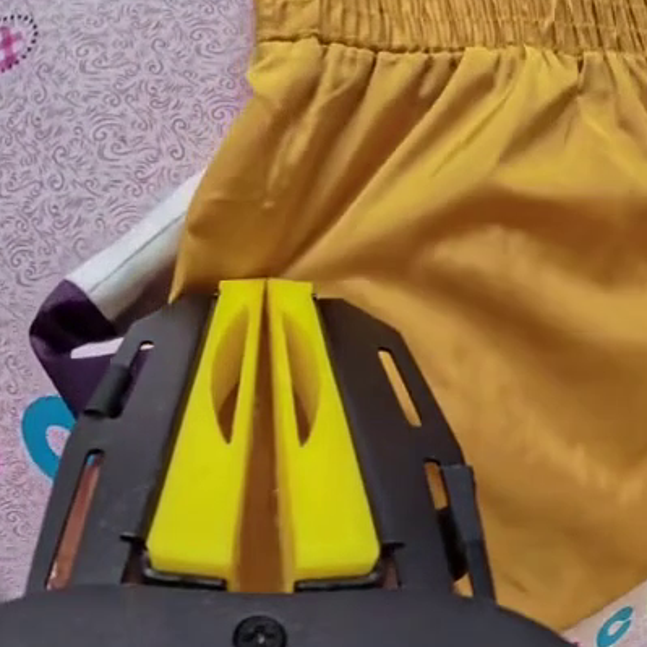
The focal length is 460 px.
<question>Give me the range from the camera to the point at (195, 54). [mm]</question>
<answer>Roughly 245 mm from the viewpoint.</answer>
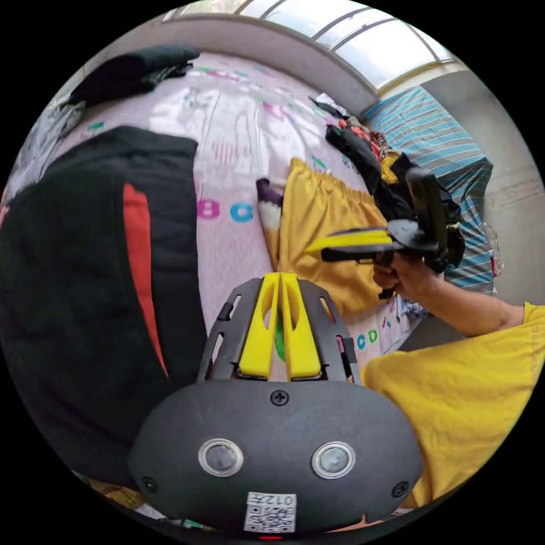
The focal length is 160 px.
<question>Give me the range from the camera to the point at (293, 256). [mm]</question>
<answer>Roughly 381 mm from the viewpoint.</answer>
